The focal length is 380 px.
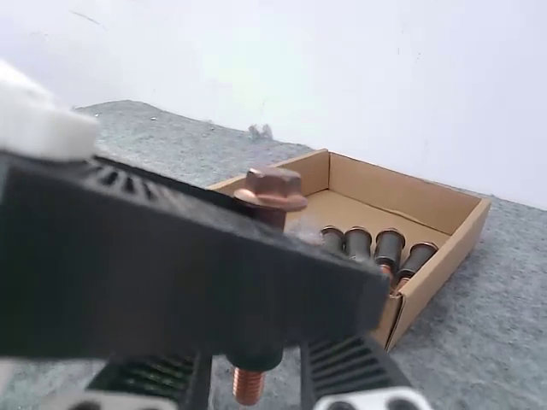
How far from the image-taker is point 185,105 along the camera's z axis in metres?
0.583

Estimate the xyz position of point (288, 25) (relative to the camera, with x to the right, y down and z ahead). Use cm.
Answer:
(0.7, -20.8, 44.7)

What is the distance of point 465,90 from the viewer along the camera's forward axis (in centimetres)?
37.1

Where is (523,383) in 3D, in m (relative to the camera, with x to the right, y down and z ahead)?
(0.116, 0.086, 0.185)

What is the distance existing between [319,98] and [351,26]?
3.32 inches

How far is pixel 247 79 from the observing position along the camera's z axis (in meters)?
0.505

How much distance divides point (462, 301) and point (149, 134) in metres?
0.411

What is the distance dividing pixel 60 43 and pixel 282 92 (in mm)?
487

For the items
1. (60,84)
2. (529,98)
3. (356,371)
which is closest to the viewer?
(356,371)

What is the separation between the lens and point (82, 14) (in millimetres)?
644

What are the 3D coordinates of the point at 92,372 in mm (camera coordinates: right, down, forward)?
(-86, 76, 176)

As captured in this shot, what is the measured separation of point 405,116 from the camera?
1.347ft

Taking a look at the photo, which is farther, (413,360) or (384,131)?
(384,131)

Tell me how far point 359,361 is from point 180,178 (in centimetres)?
31.9

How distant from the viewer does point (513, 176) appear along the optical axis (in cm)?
37.4

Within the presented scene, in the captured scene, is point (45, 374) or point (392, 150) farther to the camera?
point (392, 150)

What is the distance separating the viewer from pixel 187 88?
56.9 centimetres

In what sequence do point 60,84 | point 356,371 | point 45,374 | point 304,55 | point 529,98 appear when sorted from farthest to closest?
point 60,84 > point 304,55 > point 529,98 > point 45,374 > point 356,371

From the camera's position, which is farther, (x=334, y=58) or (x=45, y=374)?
(x=334, y=58)

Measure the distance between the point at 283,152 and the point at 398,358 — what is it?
1.015 ft

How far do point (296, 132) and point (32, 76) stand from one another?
0.641 m

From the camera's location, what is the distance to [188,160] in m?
0.422

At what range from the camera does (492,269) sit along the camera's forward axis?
0.268 m
